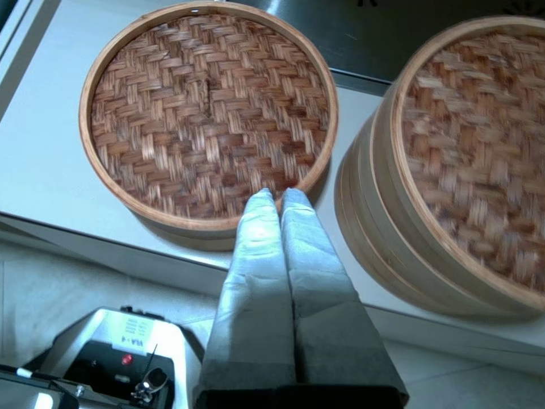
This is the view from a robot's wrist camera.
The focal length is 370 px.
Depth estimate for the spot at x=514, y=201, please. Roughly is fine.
31 cm
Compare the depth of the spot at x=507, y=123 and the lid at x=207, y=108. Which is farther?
The lid at x=207, y=108
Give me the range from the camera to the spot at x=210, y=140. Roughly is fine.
38 cm
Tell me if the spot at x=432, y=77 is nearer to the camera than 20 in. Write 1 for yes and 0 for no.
1
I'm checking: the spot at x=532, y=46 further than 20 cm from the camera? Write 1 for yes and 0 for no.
1
